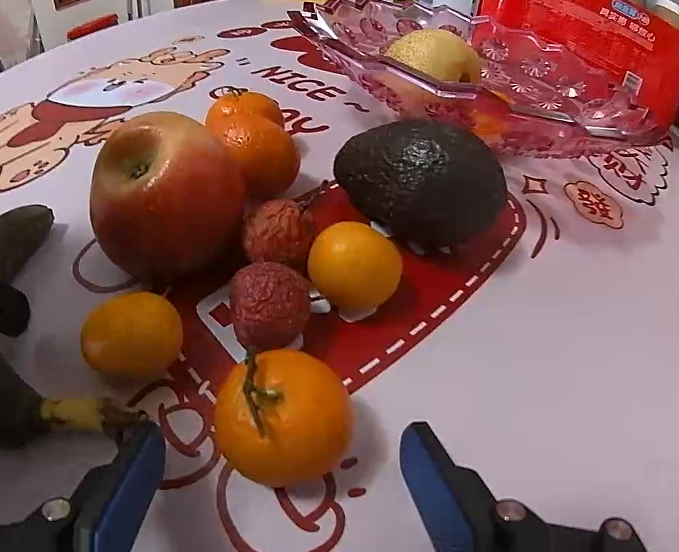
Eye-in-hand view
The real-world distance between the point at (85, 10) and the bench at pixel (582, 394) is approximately 190 cm.
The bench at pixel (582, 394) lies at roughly 14 cm from the camera.
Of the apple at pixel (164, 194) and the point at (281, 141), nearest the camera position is the apple at pixel (164, 194).
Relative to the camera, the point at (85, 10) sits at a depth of 117 cm.
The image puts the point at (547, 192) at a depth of 24 cm.
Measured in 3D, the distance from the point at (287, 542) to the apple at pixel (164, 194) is 12 cm.
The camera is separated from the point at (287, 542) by 10 cm.
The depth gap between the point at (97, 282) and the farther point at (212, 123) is 5 cm.
